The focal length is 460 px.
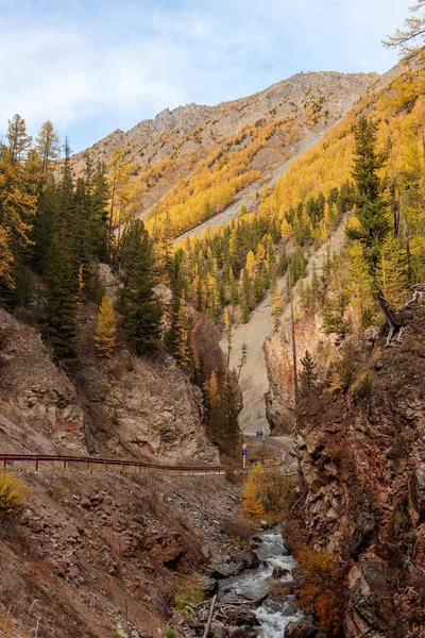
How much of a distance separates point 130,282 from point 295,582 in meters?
35.8

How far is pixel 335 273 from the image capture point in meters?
72.4

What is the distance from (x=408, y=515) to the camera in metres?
14.3

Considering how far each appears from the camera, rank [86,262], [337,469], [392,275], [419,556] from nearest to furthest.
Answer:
1. [419,556]
2. [337,469]
3. [392,275]
4. [86,262]

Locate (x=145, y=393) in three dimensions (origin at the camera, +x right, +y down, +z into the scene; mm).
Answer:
(-6176, 6857, 41969)

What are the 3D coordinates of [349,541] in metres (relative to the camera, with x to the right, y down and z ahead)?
(5.44, 8.87, 18.27)

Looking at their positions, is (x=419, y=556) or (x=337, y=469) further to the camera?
(x=337, y=469)

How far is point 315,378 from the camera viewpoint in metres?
37.1

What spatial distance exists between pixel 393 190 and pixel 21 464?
1117 inches

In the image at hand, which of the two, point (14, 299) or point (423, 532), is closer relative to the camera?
point (423, 532)

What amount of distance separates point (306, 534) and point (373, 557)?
10957 millimetres

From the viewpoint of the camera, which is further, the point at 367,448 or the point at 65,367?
the point at 65,367

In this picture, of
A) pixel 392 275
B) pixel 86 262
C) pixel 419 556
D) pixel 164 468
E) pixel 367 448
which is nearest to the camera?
pixel 419 556

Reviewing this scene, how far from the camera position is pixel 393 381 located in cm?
1747

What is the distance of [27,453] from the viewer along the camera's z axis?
73.8 ft

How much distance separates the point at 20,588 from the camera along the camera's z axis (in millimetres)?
11164

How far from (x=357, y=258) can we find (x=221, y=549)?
21.3 m

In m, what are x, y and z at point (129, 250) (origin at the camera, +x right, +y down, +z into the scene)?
(-9.96, -8.18, 54.75)

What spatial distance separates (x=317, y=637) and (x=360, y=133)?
97.8ft

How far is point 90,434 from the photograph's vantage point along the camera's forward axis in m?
33.8

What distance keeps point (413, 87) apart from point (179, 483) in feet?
101

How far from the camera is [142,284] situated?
44.9 meters

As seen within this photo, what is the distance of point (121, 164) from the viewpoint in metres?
62.3
